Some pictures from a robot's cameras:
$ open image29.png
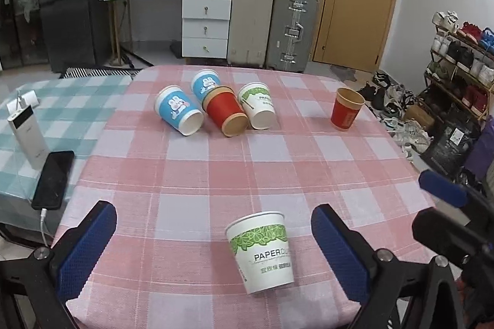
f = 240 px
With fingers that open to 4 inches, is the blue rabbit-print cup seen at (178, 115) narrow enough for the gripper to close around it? Yes.
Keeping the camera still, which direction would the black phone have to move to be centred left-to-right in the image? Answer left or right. Right.
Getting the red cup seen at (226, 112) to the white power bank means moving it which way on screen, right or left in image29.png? Left.
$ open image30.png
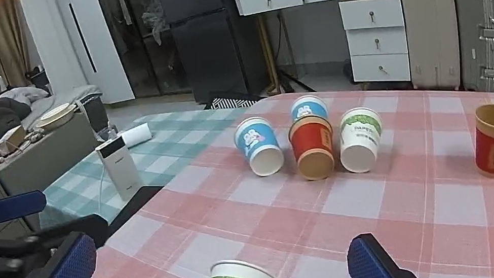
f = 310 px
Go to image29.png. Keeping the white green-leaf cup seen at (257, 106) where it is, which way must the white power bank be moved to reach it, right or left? Right.
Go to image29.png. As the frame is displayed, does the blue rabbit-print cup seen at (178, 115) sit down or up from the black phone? Up.
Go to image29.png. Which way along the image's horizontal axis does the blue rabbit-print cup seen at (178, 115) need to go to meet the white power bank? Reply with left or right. Left.
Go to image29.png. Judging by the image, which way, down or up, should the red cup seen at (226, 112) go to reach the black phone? Down.
